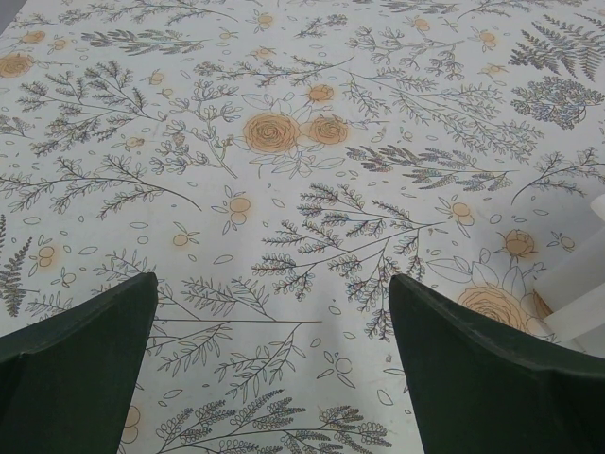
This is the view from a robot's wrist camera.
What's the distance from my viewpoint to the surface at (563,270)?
8.2 inches
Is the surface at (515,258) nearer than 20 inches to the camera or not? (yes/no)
yes
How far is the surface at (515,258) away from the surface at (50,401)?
9.4 inches
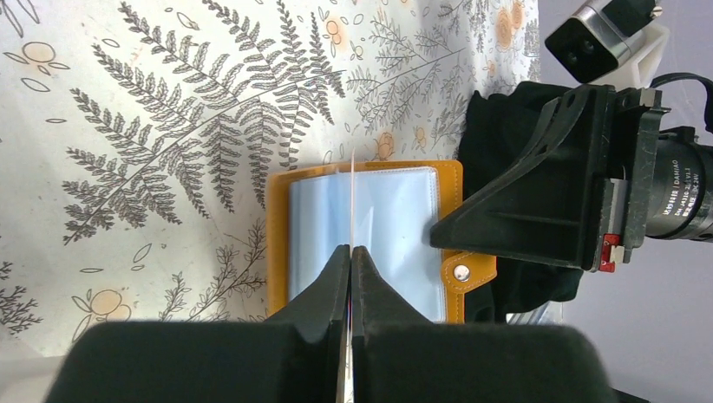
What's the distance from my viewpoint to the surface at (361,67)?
9.3 inches
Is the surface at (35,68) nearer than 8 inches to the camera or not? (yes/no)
yes
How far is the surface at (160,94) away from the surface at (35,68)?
1.5 inches
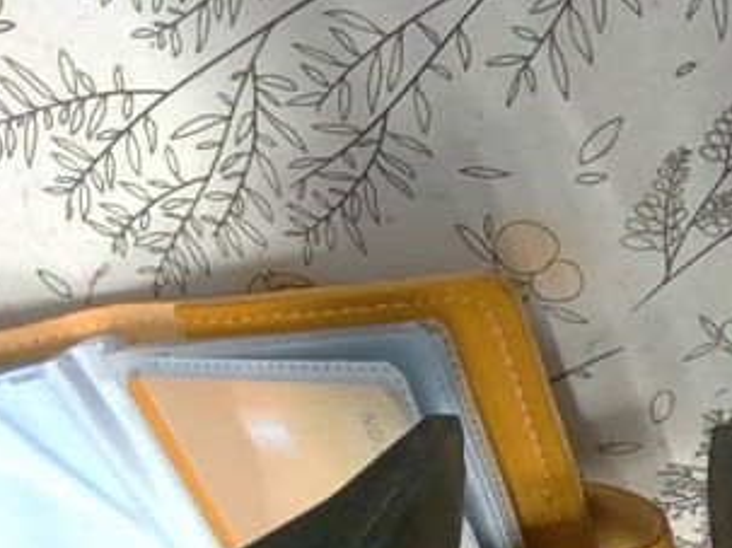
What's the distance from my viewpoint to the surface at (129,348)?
7.1 inches
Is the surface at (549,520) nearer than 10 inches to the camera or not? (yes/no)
yes
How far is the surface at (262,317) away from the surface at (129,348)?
1.0 inches
